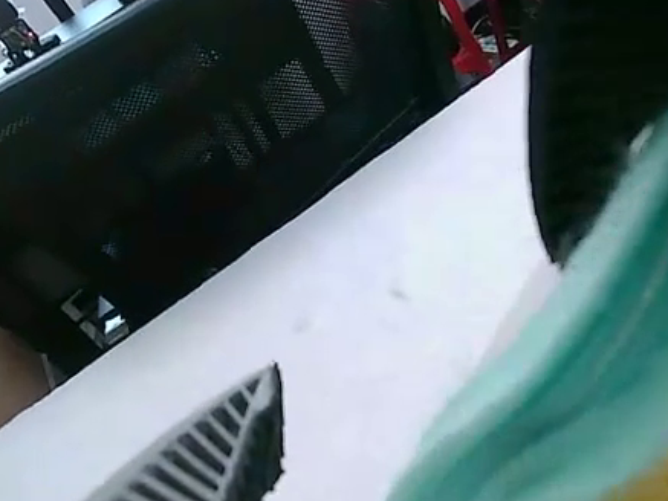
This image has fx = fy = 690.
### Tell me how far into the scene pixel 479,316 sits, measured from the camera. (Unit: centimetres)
~37.5 centimetres.

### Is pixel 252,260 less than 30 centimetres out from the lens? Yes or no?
No.

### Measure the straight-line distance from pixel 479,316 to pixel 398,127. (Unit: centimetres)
~36.9 centimetres.

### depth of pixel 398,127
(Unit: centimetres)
~70.7 centimetres.

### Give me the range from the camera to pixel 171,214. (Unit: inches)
~24.7 inches.

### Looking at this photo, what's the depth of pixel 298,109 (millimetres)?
~635 millimetres.

